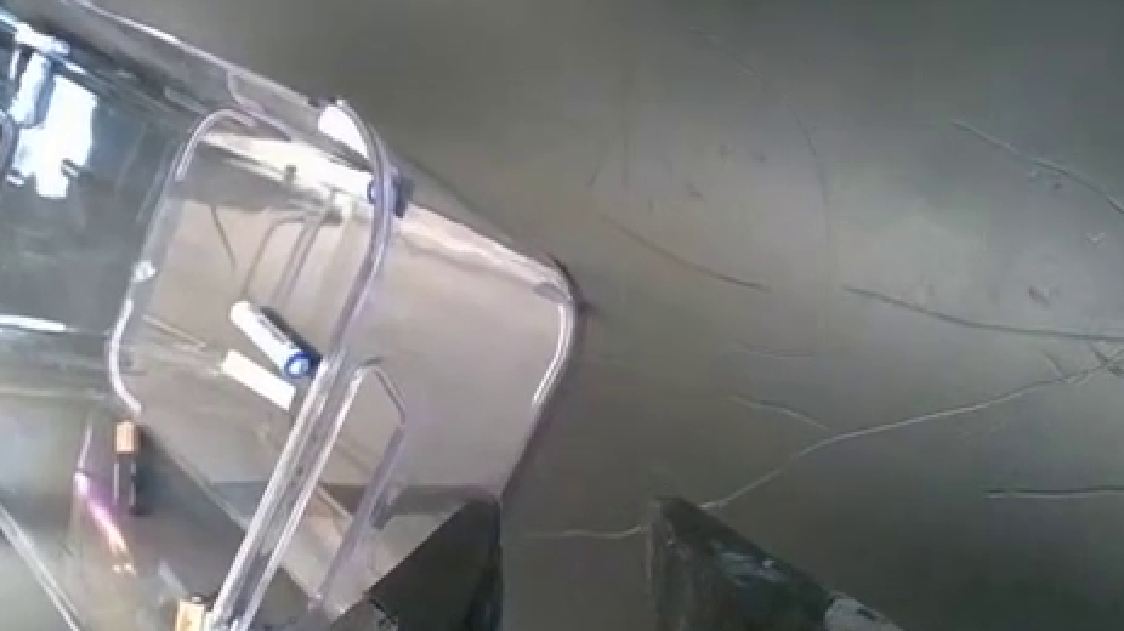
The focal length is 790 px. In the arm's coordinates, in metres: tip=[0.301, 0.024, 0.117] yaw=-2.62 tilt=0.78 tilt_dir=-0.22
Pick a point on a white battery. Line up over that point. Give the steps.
White battery: pixel (282, 350)
Where the gripper would land: (801, 526)
Gap right in the picture ≈ -0.183 m
Gap up in the picture ≈ 0.065 m
Picture right, in the arm's axes = (cos(yaw), sin(yaw)) = (cos(-2.62), sin(-2.62)) = (-0.867, -0.498)
Picture up, in the arm's axes = (-sin(yaw), cos(yaw)) = (0.498, -0.867)
Move = gap right * picture right + gap up * picture up = -0.183 * (-0.867, -0.498) + 0.065 * (0.498, -0.867) = (0.191, 0.035) m
Target = tip + move = (0.301, 0.024) + (0.191, 0.035) = (0.492, 0.059) m
Distance to move = sqrt(0.191^2 + 0.035^2) = 0.194 m
Lined up before the move (within 0.02 m)? 0.194 >= 0.02, so no
